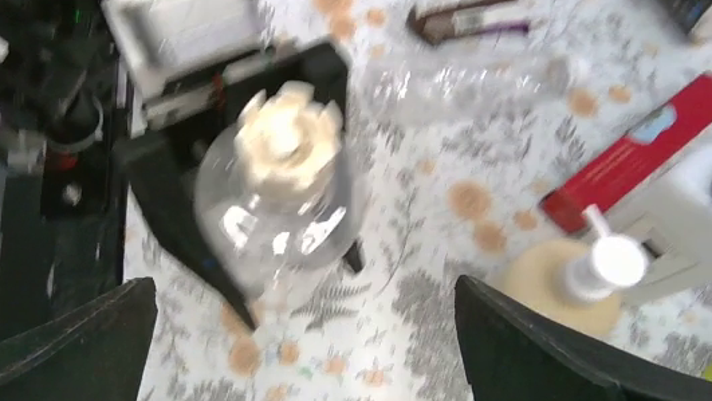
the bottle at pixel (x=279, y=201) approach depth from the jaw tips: 31 millimeters
